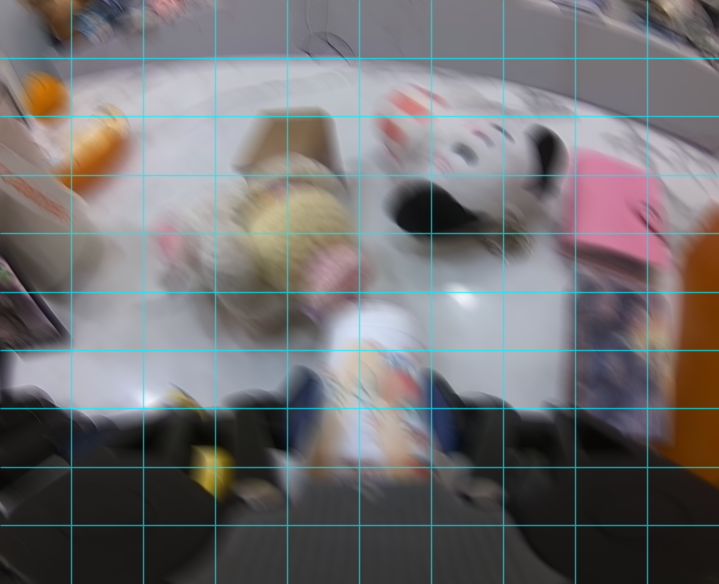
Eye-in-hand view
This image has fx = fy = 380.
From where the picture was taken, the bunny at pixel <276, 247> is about 157 millimeters away.
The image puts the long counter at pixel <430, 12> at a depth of 921 millimeters.
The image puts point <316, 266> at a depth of 165 millimeters.
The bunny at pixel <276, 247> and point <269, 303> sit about 34 millimeters from each other.
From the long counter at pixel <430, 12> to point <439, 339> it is 1141 millimeters.
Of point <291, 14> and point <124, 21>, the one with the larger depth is point <124, 21>.
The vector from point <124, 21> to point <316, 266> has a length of 2024 millimeters.
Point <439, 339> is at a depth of 201 millimeters.
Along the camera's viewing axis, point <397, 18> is 972 millimeters out.
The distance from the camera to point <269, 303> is 180 millimeters.
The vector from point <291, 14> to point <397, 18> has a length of 372 millimeters.
